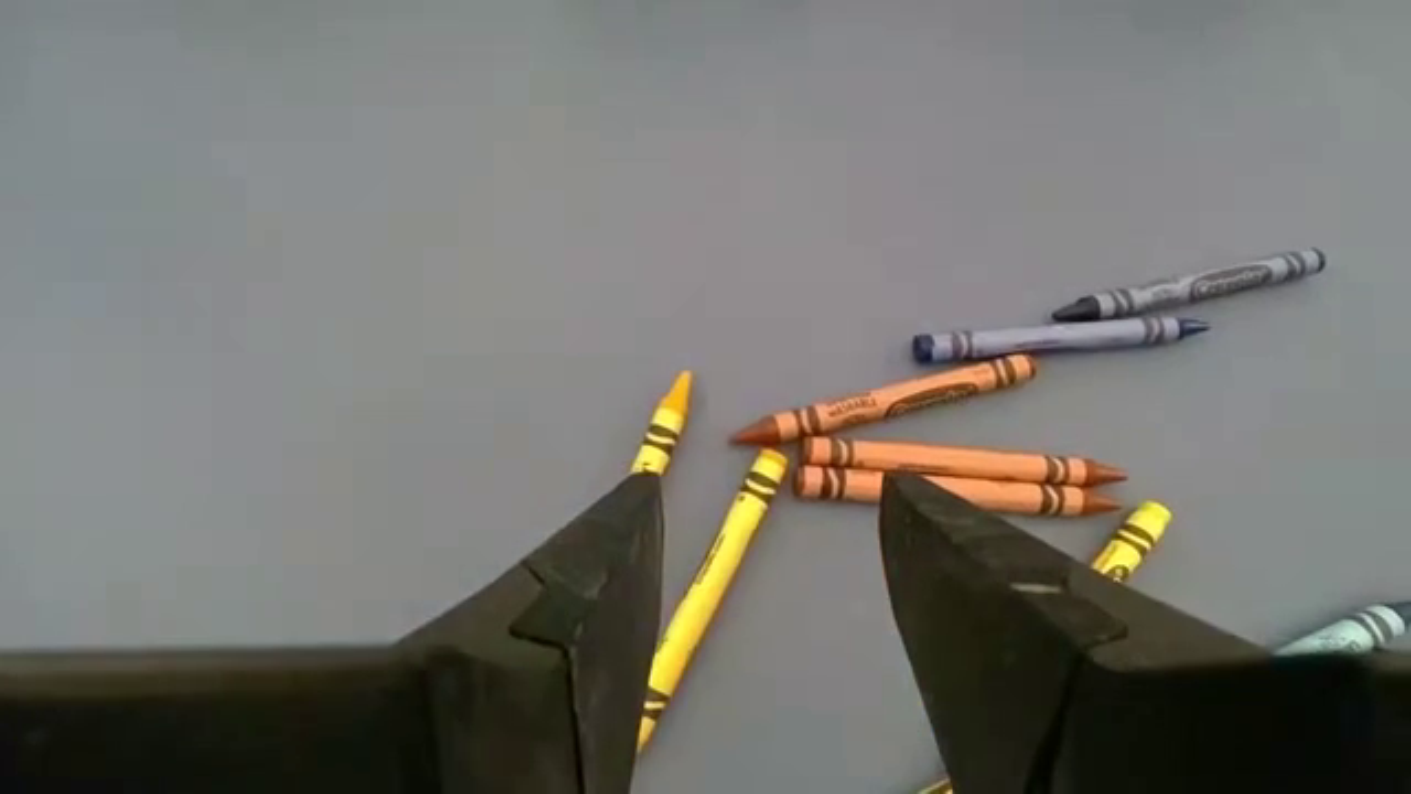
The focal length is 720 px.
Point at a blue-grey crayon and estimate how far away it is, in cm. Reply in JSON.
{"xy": [1178, 290], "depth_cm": 22.0}
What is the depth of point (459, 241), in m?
0.223
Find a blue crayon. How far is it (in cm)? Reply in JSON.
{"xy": [1374, 625], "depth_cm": 18.7}
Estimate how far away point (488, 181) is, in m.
0.231
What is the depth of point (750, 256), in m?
0.224
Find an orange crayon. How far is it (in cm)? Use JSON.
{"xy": [1010, 371], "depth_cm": 20.8}
